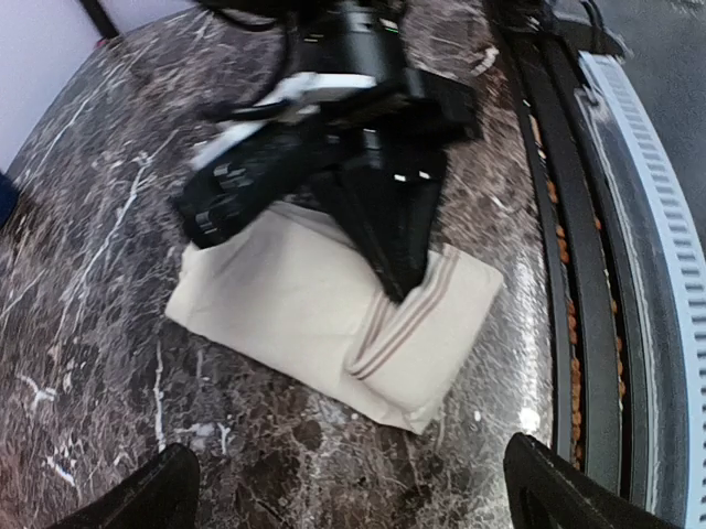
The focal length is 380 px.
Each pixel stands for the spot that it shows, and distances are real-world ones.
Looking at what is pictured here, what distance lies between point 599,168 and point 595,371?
14.6cm

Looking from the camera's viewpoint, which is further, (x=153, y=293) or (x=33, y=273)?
(x=33, y=273)

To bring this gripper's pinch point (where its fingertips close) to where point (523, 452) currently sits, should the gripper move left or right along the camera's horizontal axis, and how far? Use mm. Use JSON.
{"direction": "right", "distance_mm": 43}

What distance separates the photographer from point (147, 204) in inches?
11.59

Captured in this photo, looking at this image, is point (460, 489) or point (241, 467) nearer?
point (460, 489)

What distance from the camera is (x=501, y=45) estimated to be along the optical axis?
30.6 cm

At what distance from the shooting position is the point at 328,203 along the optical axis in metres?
0.186

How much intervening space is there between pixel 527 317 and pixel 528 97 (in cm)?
19.3

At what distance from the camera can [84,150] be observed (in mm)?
372

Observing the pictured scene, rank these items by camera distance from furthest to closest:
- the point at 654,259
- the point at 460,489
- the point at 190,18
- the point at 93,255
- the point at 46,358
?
the point at 190,18 > the point at 93,255 > the point at 46,358 > the point at 654,259 > the point at 460,489

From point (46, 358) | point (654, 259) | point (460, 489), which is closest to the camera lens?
point (460, 489)

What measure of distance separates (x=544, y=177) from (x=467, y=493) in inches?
7.96

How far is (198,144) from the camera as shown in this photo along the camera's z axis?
31.5 cm

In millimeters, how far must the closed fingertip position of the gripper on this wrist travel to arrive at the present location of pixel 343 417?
100

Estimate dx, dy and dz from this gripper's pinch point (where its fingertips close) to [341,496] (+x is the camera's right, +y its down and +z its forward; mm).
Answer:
(-4, 64, 77)

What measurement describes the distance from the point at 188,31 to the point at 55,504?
603 millimetres

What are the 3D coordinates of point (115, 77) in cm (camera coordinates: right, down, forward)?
(-34.6, -28.6, 45.2)

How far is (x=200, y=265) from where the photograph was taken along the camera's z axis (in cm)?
23.2

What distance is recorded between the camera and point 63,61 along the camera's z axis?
530mm

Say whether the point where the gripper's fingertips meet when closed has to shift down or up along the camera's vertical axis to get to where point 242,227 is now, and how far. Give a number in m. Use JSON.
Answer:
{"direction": "up", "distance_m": 0.066}

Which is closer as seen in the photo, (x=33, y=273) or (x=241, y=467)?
(x=241, y=467)

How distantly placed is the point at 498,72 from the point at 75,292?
417 millimetres

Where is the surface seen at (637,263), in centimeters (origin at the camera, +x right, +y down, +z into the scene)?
(18.0, -0.1, 18.4)

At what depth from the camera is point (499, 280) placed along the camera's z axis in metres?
0.202

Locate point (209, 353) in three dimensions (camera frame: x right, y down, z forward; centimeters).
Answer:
(-8.3, 5.4, 22.0)

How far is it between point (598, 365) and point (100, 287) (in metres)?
0.352

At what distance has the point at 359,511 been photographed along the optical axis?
0.164m
